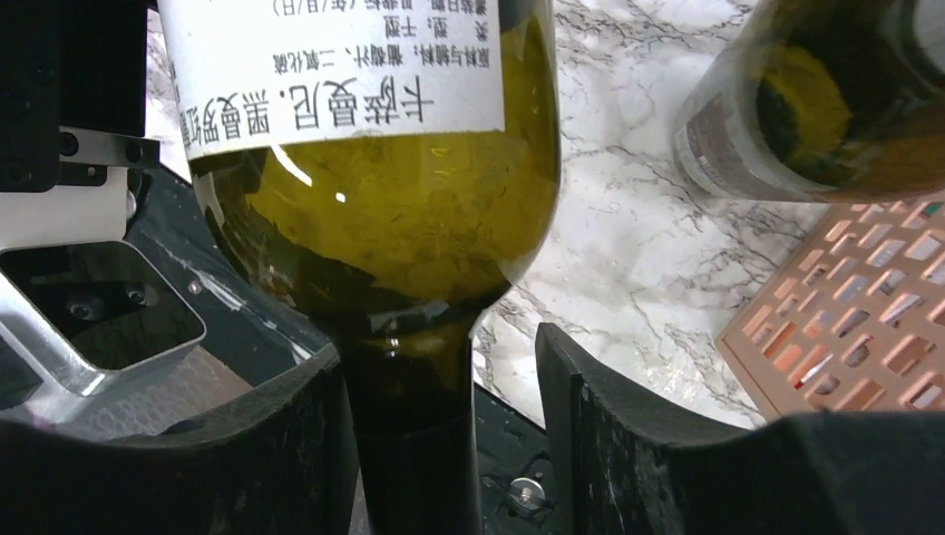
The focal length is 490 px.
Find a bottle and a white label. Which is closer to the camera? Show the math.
Bottle: at (811, 119), depth ≈ 12.4 cm
White label: at (296, 71), depth ≈ 6.8 cm
Compare the depths: 6.8 < 12.4
Closer to the camera: white label
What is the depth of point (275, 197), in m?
0.075
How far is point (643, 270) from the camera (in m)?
0.326
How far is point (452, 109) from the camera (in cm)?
7.3
